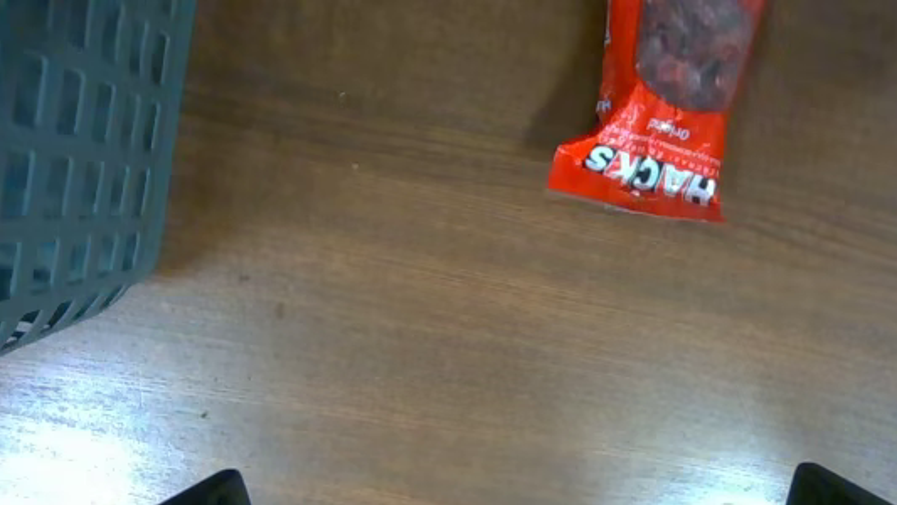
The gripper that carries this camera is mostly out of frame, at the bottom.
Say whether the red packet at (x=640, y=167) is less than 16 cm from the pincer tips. nope
